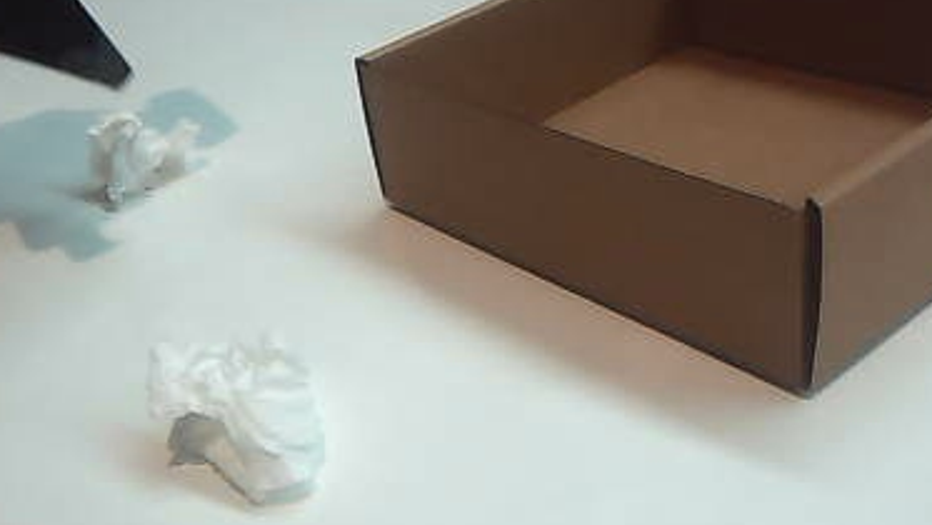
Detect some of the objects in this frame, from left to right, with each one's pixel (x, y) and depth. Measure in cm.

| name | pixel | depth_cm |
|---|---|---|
| crumpled white paper | [128, 156] | 51.5 |
| crumpled white paper | [248, 411] | 33.3 |

